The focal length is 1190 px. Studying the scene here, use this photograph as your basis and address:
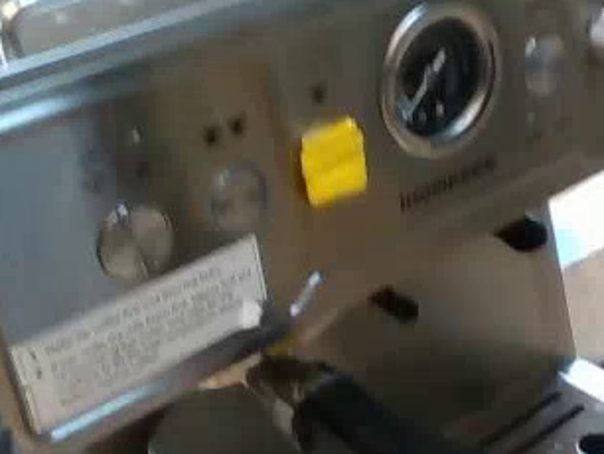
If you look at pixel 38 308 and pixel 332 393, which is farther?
pixel 332 393

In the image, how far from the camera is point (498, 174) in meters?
0.373

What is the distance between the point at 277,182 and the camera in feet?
1.051

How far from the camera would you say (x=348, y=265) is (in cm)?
34.6

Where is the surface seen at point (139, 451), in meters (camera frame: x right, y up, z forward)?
(-0.060, -0.084, 0.456)

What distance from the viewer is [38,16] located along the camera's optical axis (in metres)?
0.283

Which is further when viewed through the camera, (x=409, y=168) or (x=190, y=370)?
(x=409, y=168)

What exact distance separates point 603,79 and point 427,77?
0.078 meters

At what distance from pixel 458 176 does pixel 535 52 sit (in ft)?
0.151

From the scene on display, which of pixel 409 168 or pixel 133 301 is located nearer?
pixel 133 301

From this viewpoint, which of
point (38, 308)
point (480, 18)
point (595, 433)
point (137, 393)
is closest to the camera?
point (38, 308)

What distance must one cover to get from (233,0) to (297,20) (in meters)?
0.020

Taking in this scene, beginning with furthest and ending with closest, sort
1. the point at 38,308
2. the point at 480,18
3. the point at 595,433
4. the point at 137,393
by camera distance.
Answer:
the point at 595,433 → the point at 480,18 → the point at 137,393 → the point at 38,308

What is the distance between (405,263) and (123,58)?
0.383 ft

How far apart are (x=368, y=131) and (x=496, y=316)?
0.239 m

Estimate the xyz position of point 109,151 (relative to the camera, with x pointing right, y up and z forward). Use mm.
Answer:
(-45, 18, 287)

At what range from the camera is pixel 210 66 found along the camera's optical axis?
29.7 centimetres

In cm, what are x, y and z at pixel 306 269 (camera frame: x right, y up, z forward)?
(0.1, -1.2, 33.7)

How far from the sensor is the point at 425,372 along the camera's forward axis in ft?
1.747

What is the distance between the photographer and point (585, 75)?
383 millimetres

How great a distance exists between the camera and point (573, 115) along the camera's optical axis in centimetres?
38.6

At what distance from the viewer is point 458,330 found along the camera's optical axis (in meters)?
0.538

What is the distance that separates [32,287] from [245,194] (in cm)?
6.0
